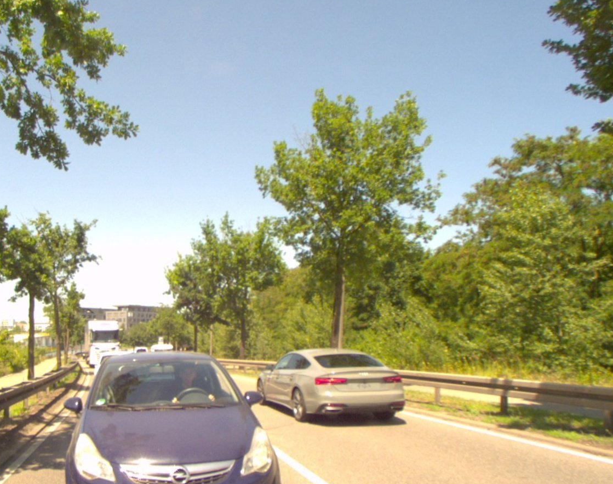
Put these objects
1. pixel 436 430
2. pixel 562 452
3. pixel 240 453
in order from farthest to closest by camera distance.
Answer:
1. pixel 436 430
2. pixel 562 452
3. pixel 240 453

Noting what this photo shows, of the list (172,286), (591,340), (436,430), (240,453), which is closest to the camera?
(240,453)

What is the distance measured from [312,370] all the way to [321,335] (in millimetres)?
26237

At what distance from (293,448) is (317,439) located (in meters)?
0.89

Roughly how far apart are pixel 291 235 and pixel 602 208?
49.6 ft

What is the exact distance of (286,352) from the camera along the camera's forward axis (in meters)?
46.6

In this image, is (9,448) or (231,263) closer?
(9,448)

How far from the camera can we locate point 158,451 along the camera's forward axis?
3.31 m

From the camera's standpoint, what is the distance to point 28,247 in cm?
1504

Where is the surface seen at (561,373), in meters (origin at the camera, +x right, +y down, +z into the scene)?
(8.47, 4.78, 20.38)

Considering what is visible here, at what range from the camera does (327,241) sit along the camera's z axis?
71.1 feet

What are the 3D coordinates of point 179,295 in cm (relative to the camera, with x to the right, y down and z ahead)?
(-1013, 392, 3951)

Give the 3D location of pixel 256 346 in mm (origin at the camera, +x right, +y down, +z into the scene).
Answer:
(-4638, 9415, 46703)

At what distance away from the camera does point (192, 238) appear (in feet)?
95.3

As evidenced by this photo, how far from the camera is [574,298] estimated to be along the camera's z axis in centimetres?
2599

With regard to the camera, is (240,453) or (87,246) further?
(87,246)

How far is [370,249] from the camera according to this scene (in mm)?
21671

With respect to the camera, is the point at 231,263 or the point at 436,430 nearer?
the point at 436,430

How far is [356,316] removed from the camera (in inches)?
1540

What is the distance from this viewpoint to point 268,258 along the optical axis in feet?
93.4

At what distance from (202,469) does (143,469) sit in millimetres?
417

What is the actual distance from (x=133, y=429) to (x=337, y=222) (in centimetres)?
1735

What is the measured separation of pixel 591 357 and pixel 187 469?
69.5ft
